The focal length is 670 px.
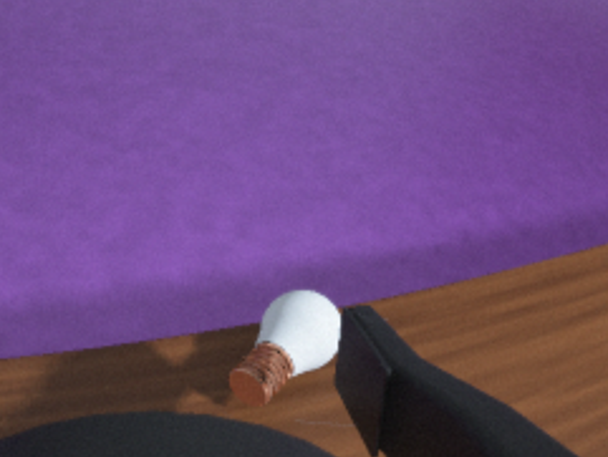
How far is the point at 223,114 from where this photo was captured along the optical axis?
178.7 cm

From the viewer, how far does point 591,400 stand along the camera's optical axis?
9.04 inches

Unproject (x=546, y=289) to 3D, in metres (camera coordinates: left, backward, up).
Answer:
(-0.103, -0.273, -0.027)

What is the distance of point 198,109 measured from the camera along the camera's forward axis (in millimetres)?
1778

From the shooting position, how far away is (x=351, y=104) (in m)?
1.997

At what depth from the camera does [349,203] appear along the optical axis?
1.603 m

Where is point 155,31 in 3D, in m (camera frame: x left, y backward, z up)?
(0.483, -2.111, 0.650)

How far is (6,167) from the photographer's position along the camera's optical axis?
4.598 ft

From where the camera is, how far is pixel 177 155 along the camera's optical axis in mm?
1594

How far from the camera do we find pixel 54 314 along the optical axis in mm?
1130
